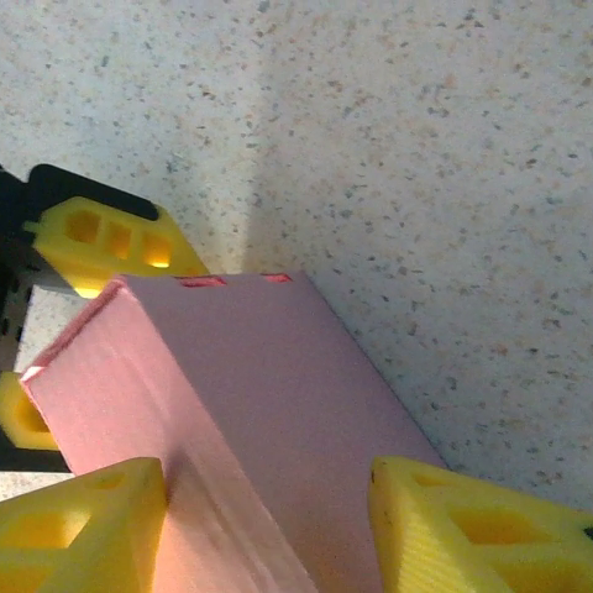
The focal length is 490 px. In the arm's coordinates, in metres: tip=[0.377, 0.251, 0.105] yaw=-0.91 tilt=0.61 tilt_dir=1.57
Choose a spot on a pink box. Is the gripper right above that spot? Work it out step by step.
Pink box: pixel (229, 377)
Going straight down, the gripper lands at: (264, 481)
Offset right in the picture ~ -0.011 m
Offset up in the picture ~ 0.019 m
Picture right, in the arm's axes = (cos(yaw), sin(yaw)) = (cos(-0.91), sin(-0.91)) = (0.614, -0.790)
Picture up, in the arm's axes = (-sin(yaw), cos(yaw)) = (0.790, 0.614)
Move = offset right * picture right + offset up * picture up = -0.011 * (0.614, -0.790) + 0.019 * (0.790, 0.614) = (0.008, 0.020) m
Goal = tip + move = (0.377, 0.251) + (0.008, 0.020) = (0.385, 0.271) m
Length of the move = sqrt(0.008**2 + 0.020**2) = 0.022 m
Lined up (within 0.02 m)? 0.022 >= 0.02, so no
